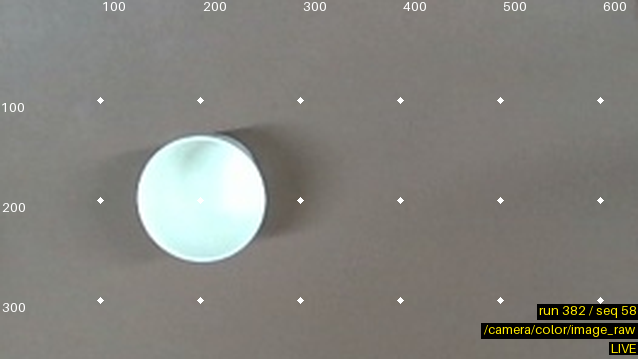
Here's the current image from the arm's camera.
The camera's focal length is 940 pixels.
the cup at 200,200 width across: 0.078 m
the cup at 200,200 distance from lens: 0.561 m
